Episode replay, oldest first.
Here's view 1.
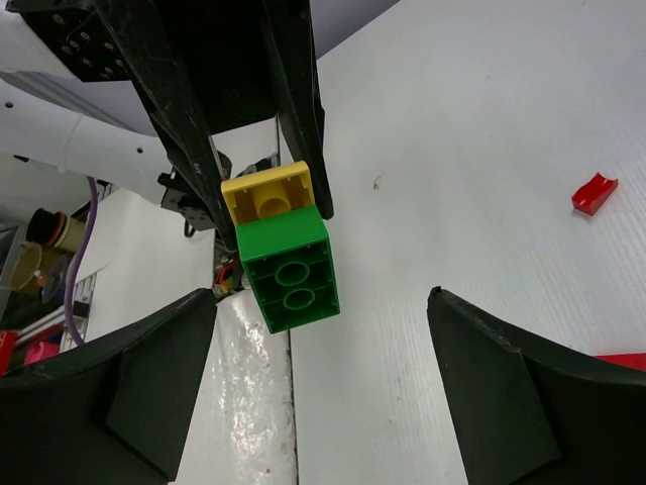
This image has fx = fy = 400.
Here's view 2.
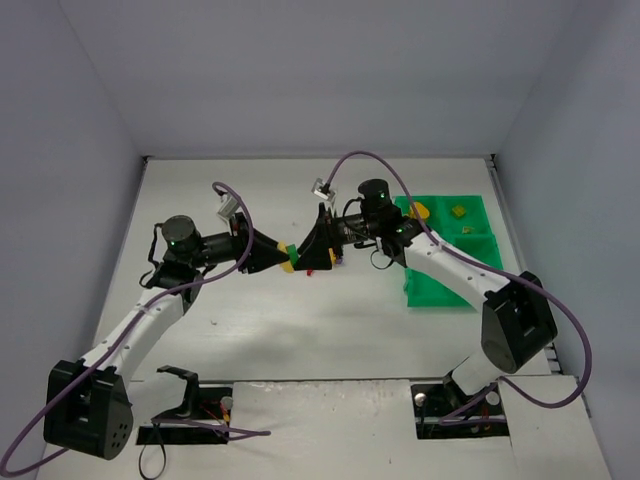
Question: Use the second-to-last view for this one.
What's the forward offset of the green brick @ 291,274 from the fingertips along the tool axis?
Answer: 9 mm.

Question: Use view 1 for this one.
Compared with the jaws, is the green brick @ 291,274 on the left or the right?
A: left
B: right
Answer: A: left

